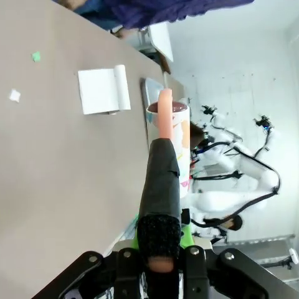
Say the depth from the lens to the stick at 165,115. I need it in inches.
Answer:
about 7.1 in
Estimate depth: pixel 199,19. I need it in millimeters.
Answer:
about 3172 mm
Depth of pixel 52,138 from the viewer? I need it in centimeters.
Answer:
about 39.0 cm
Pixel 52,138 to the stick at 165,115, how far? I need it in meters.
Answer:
about 0.283 m
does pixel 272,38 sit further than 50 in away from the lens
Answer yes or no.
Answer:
yes
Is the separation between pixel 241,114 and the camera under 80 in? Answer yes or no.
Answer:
no
